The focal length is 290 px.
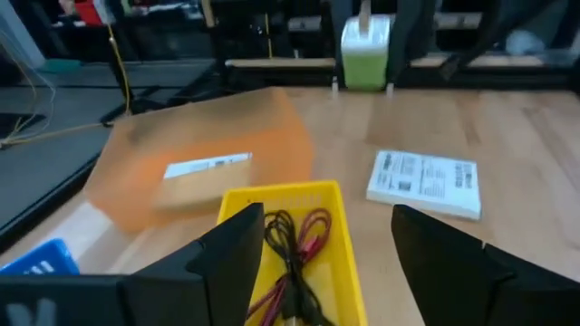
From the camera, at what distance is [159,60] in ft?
13.120

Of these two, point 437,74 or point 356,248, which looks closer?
point 356,248

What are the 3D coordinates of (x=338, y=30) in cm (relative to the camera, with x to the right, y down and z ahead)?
(4.0, -11.7, 25.2)

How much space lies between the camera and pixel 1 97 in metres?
3.568

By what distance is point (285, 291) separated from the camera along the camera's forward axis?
0.240 meters

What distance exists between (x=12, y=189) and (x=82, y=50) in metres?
3.312

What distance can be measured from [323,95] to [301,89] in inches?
2.41

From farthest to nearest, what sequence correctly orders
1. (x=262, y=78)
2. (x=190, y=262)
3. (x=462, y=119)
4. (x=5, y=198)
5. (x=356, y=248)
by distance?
(x=5, y=198), (x=262, y=78), (x=462, y=119), (x=356, y=248), (x=190, y=262)

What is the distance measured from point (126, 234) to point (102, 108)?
324.4cm

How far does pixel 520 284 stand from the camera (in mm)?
54

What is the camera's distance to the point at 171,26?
2034 millimetres

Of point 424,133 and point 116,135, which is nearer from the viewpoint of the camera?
point 116,135

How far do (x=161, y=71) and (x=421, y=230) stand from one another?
13.719 ft

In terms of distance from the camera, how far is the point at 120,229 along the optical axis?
34.7cm

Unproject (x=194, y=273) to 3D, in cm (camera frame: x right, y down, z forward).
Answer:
(-2.0, 2.1, 5.8)

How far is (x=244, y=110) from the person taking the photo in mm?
480

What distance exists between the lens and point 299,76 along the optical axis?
64.1 cm
